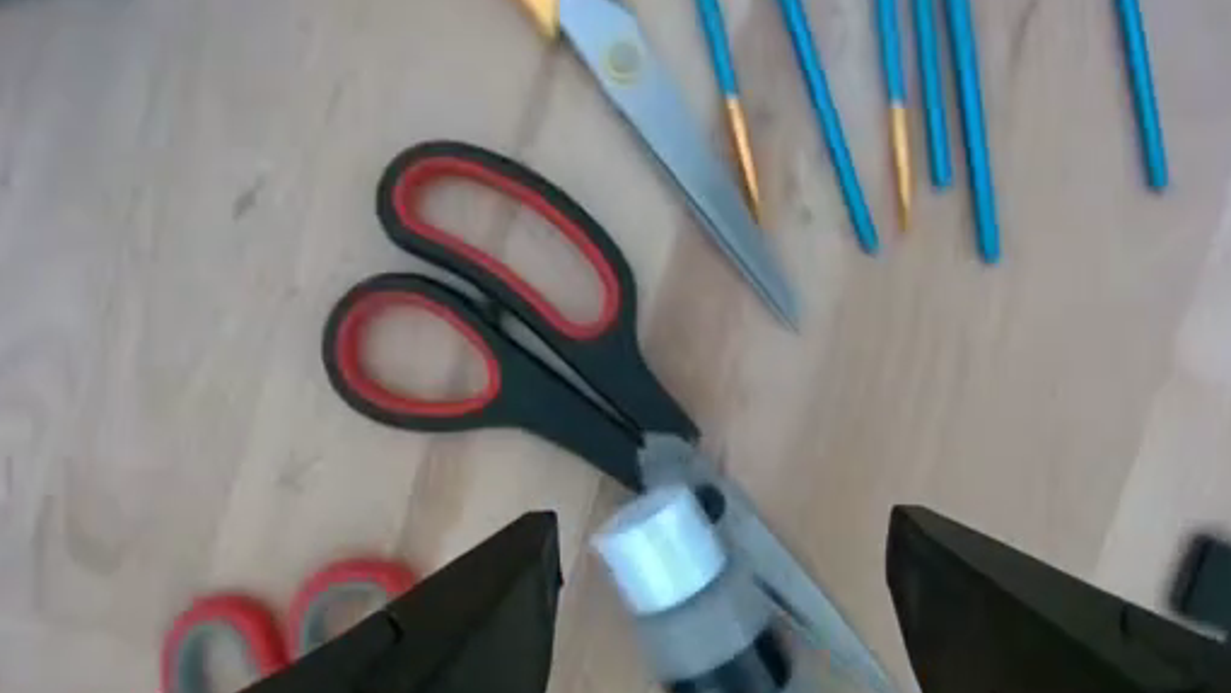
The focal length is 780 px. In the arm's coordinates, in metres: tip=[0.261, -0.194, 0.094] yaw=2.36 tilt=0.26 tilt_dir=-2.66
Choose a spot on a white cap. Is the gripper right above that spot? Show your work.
White cap: pixel (660, 549)
Spot straight below the gripper: (655, 433)
Offset right in the picture ≈ 0.000 m
Offset up in the picture ≈ -0.024 m
Picture right, in the arm's axes = (cos(yaw), sin(yaw)) = (cos(2.36), sin(2.36)) = (-0.710, 0.704)
Picture up, in the arm's axes = (-sin(yaw), cos(yaw)) = (-0.704, -0.710)
Move = offset right × picture right + offset up × picture up = 0.000 × (-0.710, 0.704) + (-0.024) × (-0.704, -0.710) = (0.017, 0.017) m
New position = tip + move = (0.261, -0.194) + (0.017, 0.017) = (0.278, -0.177) m
Distance to move = √(0.017² + 0.017²) = 0.024 m
Lined up (within 0.02 m)? 0.024 ≥ 0.02, so no
